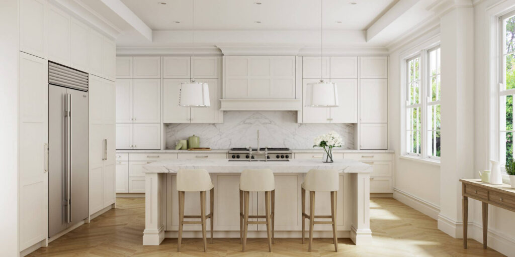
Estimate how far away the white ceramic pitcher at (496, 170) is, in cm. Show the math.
Edge pixels: (496, 160), (496, 184)
Real size ≈ 23.5 cm
Apparent size = 184 − 160 = 24 px
Focal length ≈ 330 px
Depth = focal length × real size / apparent size = 330 × 23.5 / 24 = 323.1 cm
